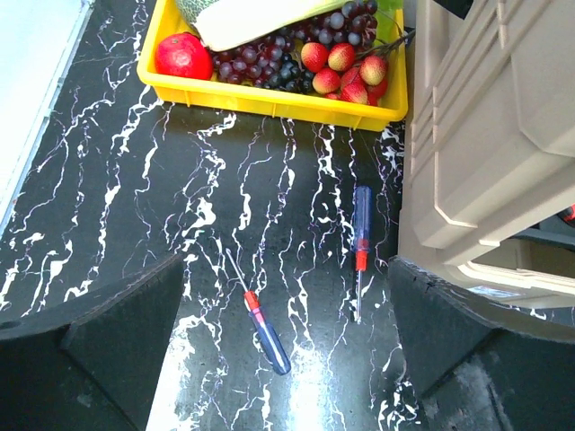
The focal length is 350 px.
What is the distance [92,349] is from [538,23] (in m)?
0.20

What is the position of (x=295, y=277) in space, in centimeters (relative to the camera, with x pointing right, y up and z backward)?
(0.8, -7.5, -45.4)

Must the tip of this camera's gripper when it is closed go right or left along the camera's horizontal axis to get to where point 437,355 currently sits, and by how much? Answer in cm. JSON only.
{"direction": "right", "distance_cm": 4.4}

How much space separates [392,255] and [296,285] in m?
0.14

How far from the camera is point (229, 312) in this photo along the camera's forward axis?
429 millimetres

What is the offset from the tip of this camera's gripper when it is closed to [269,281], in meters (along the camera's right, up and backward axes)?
(-0.022, -0.061, -0.298)

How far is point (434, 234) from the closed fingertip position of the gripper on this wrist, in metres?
0.15

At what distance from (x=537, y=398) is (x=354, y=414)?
401mm

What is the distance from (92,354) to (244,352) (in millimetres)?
358

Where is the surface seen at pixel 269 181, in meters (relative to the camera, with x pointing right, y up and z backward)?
(-0.027, 0.052, -0.495)

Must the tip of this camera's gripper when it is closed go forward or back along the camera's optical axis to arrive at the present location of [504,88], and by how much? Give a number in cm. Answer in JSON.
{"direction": "forward", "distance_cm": 2.0}

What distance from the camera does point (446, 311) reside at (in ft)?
0.31

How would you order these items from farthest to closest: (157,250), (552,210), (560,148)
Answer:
(157,250) → (552,210) → (560,148)

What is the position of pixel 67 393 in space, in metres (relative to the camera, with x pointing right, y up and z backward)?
(-0.046, -0.037, -0.072)

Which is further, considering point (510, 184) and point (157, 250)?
point (157, 250)

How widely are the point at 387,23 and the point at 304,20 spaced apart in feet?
0.43

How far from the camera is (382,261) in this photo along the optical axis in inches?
18.74

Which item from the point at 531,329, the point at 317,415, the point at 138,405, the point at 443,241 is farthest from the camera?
the point at 317,415

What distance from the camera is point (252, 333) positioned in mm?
424

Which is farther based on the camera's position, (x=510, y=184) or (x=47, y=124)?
(x=47, y=124)

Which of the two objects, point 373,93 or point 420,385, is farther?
point 373,93

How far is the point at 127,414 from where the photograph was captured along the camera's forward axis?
99 mm

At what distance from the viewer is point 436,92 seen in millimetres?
264

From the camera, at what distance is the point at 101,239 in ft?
1.44

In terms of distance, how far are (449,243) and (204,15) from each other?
42.2 centimetres

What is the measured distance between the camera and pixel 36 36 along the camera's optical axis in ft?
1.59

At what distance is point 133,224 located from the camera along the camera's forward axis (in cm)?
45.0
